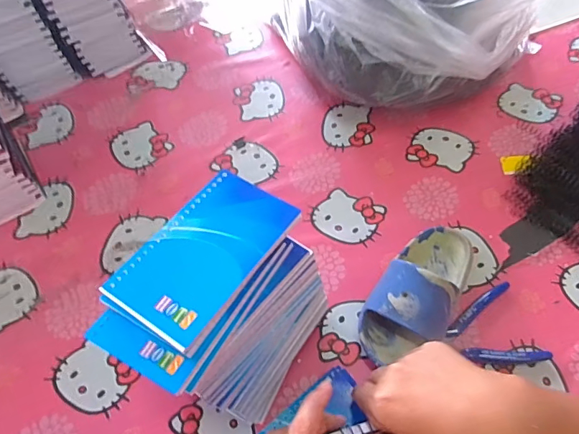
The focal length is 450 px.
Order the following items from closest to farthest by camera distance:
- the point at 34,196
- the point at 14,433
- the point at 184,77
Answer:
the point at 14,433 → the point at 34,196 → the point at 184,77

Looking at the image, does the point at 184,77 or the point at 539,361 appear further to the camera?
the point at 184,77

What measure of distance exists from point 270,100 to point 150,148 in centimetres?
18.2

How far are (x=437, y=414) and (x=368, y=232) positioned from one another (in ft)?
0.930

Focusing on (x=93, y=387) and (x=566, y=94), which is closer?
(x=93, y=387)

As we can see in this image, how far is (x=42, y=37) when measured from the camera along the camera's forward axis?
67.9 cm

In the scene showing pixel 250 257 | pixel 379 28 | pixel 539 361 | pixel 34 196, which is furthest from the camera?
pixel 34 196

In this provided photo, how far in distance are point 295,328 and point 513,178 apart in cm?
34.3

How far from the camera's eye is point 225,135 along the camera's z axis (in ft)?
2.125

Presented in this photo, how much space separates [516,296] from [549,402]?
0.714 feet

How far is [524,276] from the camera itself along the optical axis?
470 mm

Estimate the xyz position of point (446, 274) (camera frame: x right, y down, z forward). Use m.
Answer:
(0.171, 0.063, 0.469)

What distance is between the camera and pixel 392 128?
0.622 metres

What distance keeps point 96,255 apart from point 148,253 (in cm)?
25.3

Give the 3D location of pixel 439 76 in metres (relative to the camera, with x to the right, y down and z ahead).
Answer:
(0.185, -0.170, 0.543)

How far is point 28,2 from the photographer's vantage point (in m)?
0.644

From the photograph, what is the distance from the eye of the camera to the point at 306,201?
56.7 centimetres

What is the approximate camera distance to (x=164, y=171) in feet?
2.054

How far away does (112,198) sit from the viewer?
61.1cm

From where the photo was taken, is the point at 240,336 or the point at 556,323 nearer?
the point at 240,336

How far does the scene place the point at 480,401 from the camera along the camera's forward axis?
26.3 centimetres

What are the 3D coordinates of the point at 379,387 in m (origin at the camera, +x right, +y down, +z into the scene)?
(0.063, 0.118, 0.297)

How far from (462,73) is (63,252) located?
0.525 meters
